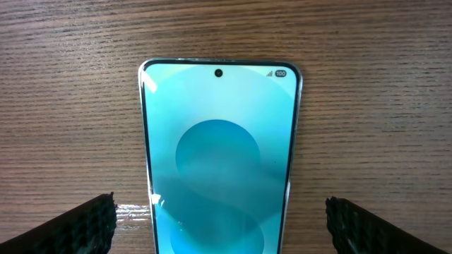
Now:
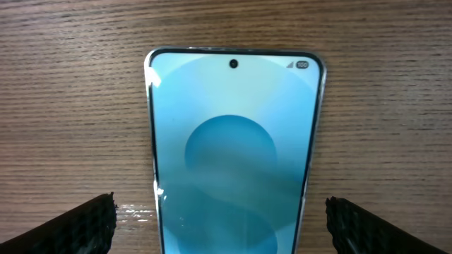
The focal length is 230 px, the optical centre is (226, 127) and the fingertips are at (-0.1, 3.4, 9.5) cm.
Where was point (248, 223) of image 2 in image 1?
[237, 219]
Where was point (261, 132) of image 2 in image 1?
[246, 135]
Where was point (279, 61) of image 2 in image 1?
[259, 71]
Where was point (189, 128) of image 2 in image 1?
[179, 132]
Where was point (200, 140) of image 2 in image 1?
[190, 142]
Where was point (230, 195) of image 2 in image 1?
[218, 194]
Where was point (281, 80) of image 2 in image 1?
[261, 87]
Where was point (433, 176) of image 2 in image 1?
[407, 174]
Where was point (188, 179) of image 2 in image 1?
[179, 179]
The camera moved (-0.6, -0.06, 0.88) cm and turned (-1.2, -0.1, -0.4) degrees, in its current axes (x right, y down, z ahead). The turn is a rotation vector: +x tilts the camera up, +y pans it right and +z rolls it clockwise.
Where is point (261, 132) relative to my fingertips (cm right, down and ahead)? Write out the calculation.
Match in image 1: (246, 135)
Lens distortion: small
Corrected for the turn = (246, 135) rotated by (1.2, 0.1, 0.4) degrees = (246, 130)
Parallax in x = 246 - 261 = -15 px
Pixels from centre = 246 - 226 = 20 px
Depth = (focal length * move right - pixels from centre * move ahead) / parallax = (230 * (-0.6) - 20 * 0.88) / (-15) = (-138 - 17.6) / (-15) = -155.6 / (-15) = 10.4 cm
Right of the camera = (x - centre x) * depth / focal length = (261 - 226) * 10.4 / 230 = 1.6 cm
Down from the camera = (y - centre y) * depth / focal length = (132 - 127) * 10.4 / 230 = 0.2 cm
Offset = (right, down, depth) - fingertips = (1.6, 0.2, 10.4) - (-0.1, 3.4, 9.5) = (1.7, -3.2, 0.9) cm
Between the fingers? no
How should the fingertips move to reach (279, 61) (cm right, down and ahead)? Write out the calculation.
Match in image 1: (259, 71)
Lens distortion: small
Corrected for the turn = (259, 71) rotated by (1.2, 0.1, 0.4) degrees = (260, 66)
Parallax in x = 260 - 279 = -19 px
Pixels from centre = 260 - 226 = 34 px
Depth = (focal length * move right - pixels from centre * move ahead) / parallax = (230 * (-0.6) - 34 * 0.88) / (-19) = (-138 - 29.92) / (-19) = -167.92 / (-19) = 8.8 cm
Right of the camera = (x - centre x) * depth / focal length = (279 - 226) * 8.8 / 230 = 2.0 cm
Down from the camera = (y - centre y) * depth / focal length = (61 - 127) * 8.8 / 230 = -2.5 cm
Offset = (right, down, depth) - fingertips = (2.0, -2.5, 8.8) - (-0.1, 3.4, 9.5) = (2.1, -5.9, -0.7) cm
Between the fingers? no
